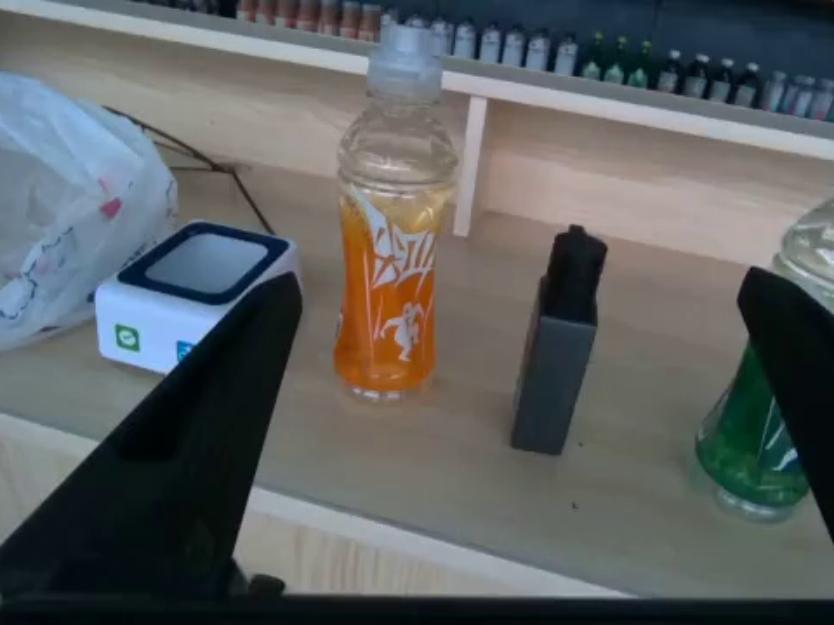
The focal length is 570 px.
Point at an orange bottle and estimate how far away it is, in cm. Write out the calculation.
Position in the image: (393, 226)
Opposite edges: (340, 209), (446, 211)
Apparent size = √((446 − 340)² + (211 − 209)²) = 106 px
Physical size ≈ 6.0 cm
Distance = focal length × physical size / apparent size = 570 × 6.0 / 106 = 32.3 cm
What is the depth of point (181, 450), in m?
0.08
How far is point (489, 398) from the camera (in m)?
0.40
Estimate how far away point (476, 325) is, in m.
0.48
